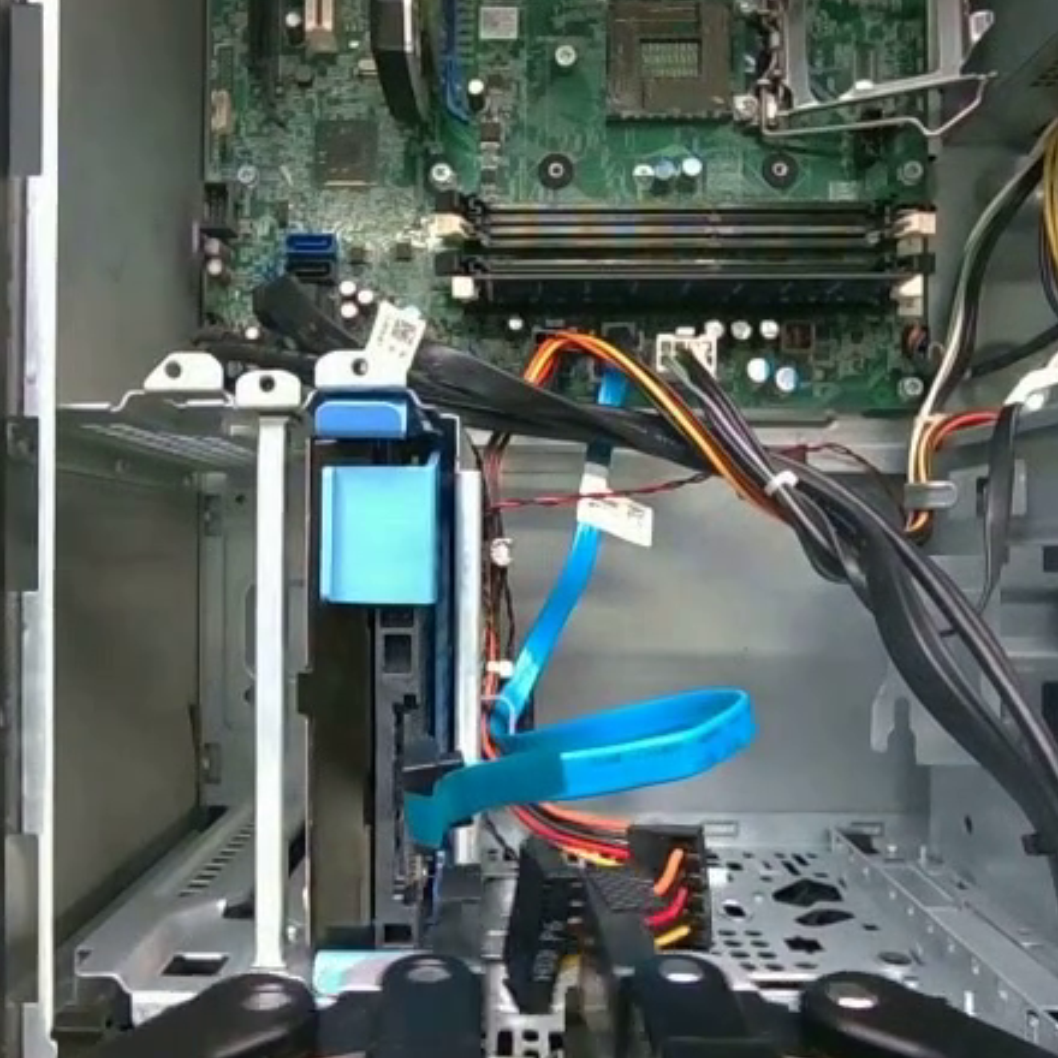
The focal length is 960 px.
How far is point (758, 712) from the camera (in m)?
0.336
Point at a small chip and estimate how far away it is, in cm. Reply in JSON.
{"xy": [345, 140], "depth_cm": 32.3}
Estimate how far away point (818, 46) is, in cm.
31.6
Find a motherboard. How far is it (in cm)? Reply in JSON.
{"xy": [515, 147], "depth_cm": 32.1}
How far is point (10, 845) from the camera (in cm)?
17.3
